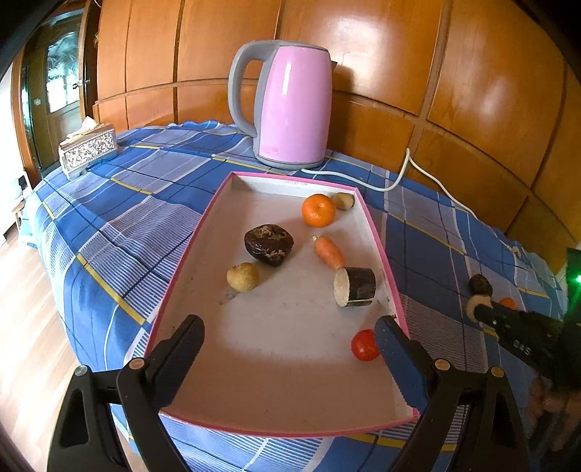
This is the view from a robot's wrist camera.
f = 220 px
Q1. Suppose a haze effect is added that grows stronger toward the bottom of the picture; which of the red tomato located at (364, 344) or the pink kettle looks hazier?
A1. The red tomato

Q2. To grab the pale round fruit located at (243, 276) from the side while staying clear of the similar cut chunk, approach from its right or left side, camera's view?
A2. Left

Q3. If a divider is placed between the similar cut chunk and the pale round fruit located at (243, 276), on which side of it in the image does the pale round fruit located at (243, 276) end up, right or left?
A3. Left

